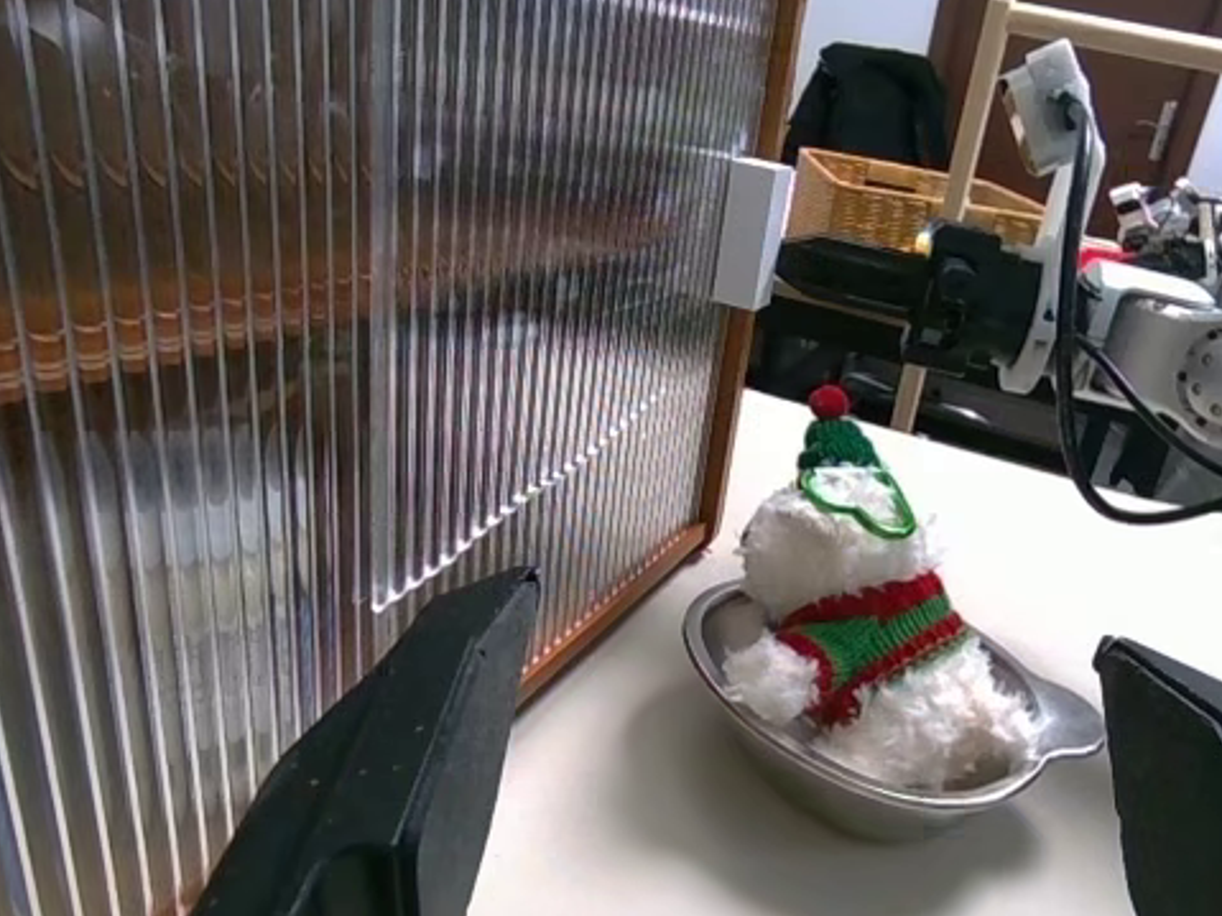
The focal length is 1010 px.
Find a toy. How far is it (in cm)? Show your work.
Pixel: (866, 657)
Edges: (727, 678), (935, 570)
Apparent span = sqrt((935 - 727)**2 + (678 - 570)**2) = 234 px
True span ~ 8.3 cm
Distance = focal length * true span / apparent span = 1010 * 8.3 / 234 = 35.8 cm
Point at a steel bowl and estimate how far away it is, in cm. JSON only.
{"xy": [876, 810], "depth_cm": 31.6}
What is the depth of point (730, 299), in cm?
40.6
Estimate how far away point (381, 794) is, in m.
0.069
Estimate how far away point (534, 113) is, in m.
0.256
